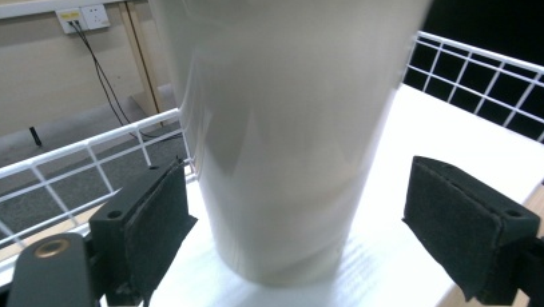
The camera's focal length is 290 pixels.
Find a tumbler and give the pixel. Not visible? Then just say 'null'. <280, 128>
